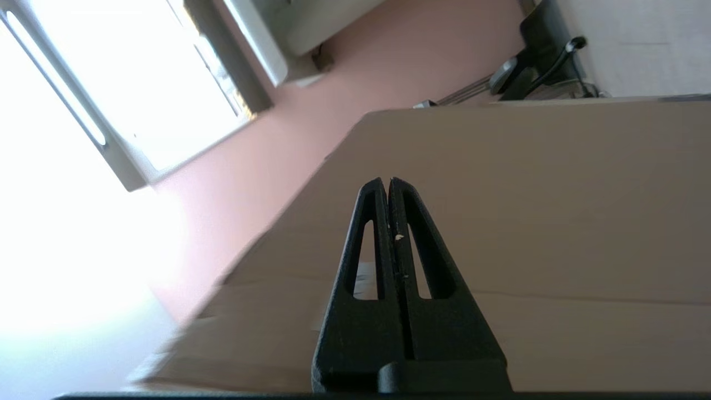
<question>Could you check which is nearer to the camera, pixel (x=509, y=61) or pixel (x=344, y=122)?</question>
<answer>The closer one is pixel (x=509, y=61).</answer>
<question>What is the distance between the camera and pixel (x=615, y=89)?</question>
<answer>Depth: 0.81 meters.</answer>
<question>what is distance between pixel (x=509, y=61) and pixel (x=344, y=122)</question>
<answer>My estimate is 0.66 meters.</answer>
